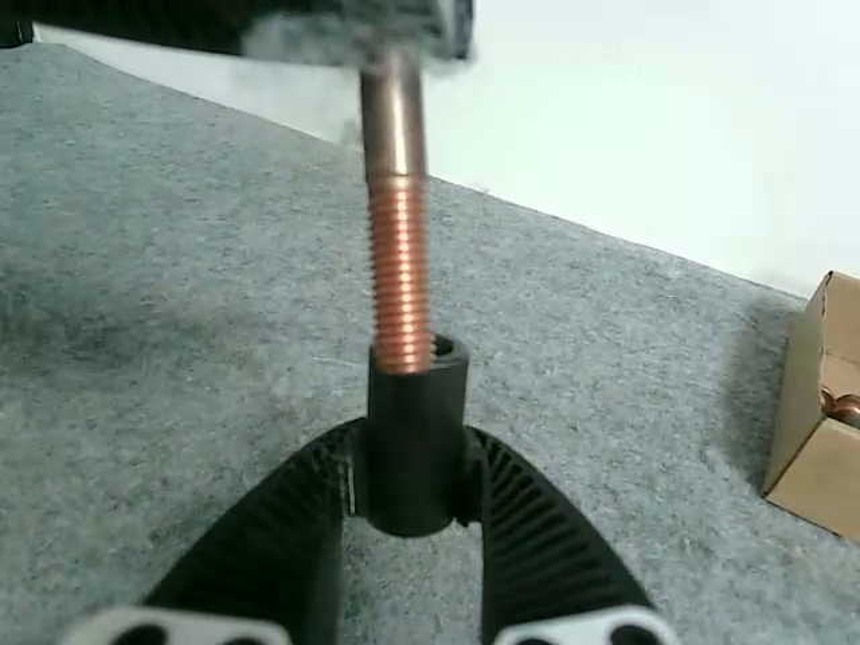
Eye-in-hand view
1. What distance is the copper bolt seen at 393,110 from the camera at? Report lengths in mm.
93
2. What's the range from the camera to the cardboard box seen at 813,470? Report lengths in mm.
252
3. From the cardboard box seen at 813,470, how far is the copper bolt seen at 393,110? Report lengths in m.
0.245
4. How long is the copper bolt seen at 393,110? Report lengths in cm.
4.7
